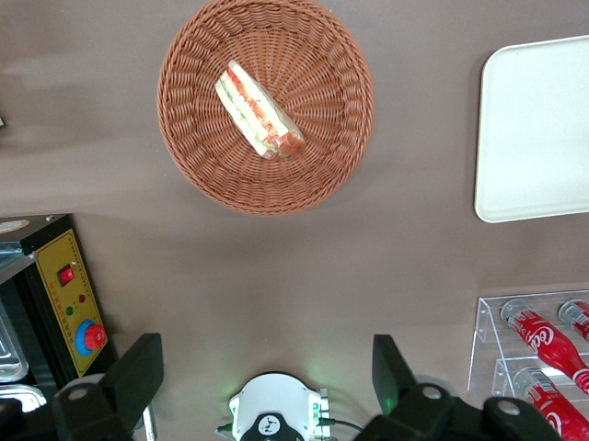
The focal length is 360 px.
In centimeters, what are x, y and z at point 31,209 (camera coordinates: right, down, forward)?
(-44.1, -2.7, 58.9)

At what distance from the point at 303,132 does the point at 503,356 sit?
1.813 feet

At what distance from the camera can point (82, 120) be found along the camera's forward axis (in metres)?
0.537

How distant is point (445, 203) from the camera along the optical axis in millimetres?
586

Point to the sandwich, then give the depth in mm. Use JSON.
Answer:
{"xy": [259, 112], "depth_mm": 437}

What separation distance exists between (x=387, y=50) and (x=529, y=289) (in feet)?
1.610

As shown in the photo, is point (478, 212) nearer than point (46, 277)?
No

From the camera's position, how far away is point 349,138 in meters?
0.512

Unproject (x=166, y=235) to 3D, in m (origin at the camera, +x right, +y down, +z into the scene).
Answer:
(-0.223, 0.018, 0.606)

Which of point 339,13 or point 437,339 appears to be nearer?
point 339,13

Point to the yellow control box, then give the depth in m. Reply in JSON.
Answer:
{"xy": [71, 302], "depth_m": 0.569}

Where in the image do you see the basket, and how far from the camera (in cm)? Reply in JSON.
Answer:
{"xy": [198, 162], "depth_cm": 52.7}

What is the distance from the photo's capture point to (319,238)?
608mm

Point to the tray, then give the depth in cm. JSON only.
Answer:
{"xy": [534, 129], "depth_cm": 54.0}

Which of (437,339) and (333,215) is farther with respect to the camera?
(437,339)

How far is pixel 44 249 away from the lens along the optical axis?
1.709ft

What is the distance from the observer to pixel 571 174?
0.566 meters

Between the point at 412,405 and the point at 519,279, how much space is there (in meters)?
0.655

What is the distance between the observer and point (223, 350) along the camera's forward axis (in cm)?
69.6

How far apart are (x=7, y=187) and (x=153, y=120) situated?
27.2 cm

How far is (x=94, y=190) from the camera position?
1.896 ft
